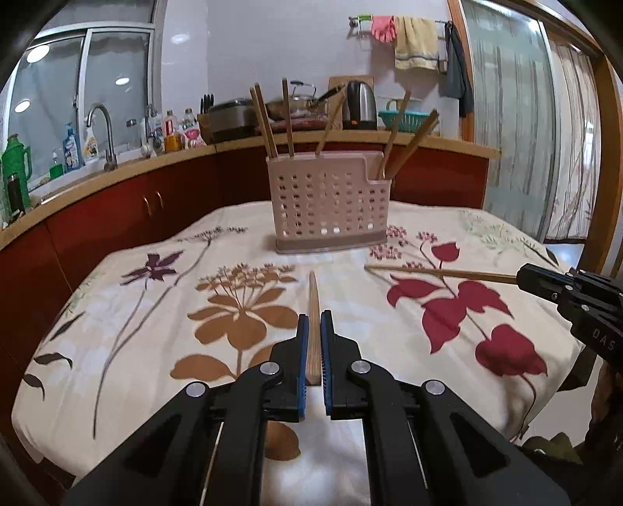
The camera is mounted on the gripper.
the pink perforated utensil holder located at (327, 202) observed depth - 0.337 m.
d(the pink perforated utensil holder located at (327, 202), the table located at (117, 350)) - 0.342 m.
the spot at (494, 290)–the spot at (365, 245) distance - 0.216 m.
